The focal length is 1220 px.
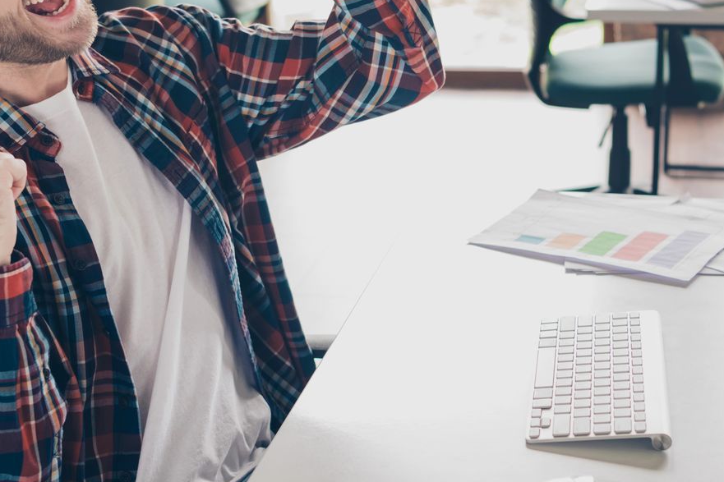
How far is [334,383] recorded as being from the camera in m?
1.27

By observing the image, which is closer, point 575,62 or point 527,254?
point 527,254

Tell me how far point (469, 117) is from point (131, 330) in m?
3.32

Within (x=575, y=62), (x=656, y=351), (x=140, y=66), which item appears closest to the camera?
(x=656, y=351)

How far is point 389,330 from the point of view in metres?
1.38

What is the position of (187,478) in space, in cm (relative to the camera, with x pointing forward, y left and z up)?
(135, 19, -26)

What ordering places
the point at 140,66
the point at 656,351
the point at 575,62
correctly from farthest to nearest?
the point at 575,62 > the point at 140,66 > the point at 656,351

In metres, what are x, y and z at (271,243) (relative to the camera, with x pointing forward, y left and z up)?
(1.52, 0.11, 0.00)

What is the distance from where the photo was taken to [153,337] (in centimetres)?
137

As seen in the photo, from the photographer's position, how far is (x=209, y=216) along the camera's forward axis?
1.42m

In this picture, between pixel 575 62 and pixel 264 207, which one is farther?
pixel 575 62

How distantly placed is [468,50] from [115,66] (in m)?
3.66

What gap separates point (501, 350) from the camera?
1.32 metres

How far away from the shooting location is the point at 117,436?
1279 millimetres

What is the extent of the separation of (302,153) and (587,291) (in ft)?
9.37

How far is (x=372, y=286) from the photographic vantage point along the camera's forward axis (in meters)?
1.49

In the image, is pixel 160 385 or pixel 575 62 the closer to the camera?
pixel 160 385

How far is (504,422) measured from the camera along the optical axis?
3.87 ft

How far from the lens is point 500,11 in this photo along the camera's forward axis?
16.3 ft

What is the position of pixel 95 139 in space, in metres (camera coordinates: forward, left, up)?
(1.41, 0.31, 0.12)

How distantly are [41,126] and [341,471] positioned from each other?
1.67 ft

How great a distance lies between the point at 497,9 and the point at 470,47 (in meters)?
0.19

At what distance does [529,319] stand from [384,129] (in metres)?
3.09
